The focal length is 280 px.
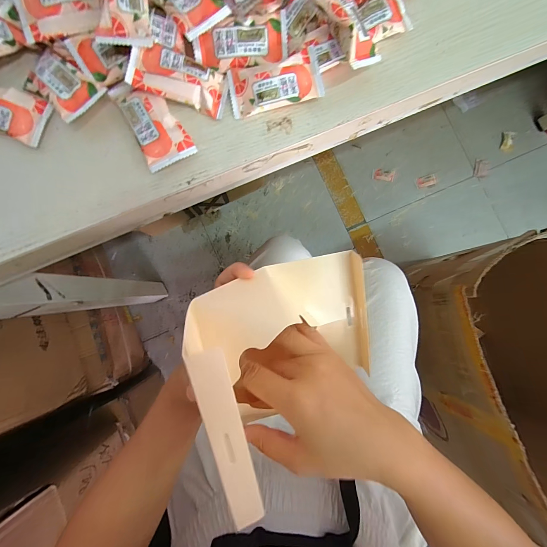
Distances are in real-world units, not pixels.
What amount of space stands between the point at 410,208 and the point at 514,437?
74.7cm

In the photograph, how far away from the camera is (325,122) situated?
0.238 m

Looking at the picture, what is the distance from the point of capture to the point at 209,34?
22.4 centimetres

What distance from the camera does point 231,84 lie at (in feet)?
0.761

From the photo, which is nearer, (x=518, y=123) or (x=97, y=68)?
(x=97, y=68)

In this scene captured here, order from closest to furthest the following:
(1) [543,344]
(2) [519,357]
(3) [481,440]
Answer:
1. (3) [481,440]
2. (1) [543,344]
3. (2) [519,357]

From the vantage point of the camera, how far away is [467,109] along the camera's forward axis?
3.362ft

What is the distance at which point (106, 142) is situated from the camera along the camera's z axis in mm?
229

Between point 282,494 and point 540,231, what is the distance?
0.580 metres

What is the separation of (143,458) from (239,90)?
32.2cm

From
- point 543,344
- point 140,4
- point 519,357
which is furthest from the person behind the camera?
point 519,357

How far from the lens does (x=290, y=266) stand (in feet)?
0.779

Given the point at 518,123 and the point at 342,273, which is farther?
the point at 518,123

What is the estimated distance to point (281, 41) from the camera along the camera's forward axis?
0.229 metres

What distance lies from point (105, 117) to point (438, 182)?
1.078 metres

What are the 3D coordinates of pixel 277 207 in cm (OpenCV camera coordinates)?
(1.5, -23.1, 96.9)

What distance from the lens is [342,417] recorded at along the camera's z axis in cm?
18.4

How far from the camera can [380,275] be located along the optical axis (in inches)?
17.47

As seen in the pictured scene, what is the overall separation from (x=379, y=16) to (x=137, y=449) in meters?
0.420

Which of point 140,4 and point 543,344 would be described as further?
point 543,344

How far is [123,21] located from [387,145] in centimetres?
97.6

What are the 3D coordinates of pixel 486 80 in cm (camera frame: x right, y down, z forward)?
(24.2, -21.9, 31.6)

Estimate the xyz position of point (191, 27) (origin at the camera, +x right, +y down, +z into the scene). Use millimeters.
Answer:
(-61, -183, 207)
